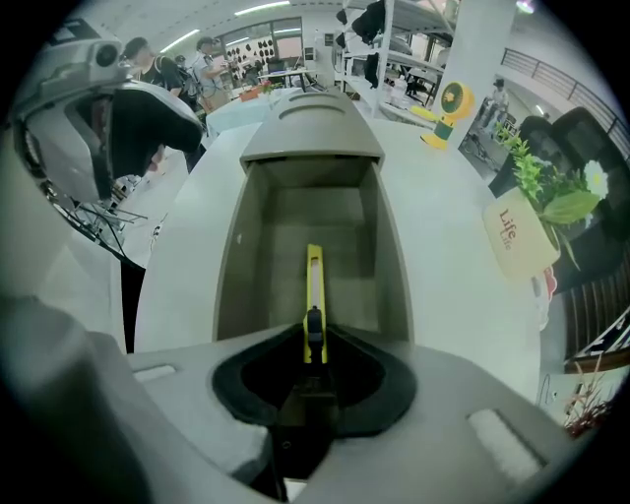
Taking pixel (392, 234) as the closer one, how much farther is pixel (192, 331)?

0.024 metres.

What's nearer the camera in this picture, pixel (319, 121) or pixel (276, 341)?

Pixel (276, 341).

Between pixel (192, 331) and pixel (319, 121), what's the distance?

0.251 metres.

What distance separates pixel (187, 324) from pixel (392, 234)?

0.198 metres.

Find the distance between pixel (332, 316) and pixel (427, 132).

0.480 metres.

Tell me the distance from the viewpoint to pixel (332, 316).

0.110 metres.

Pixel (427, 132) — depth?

0.267 metres.

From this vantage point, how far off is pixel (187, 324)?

0.114 metres.

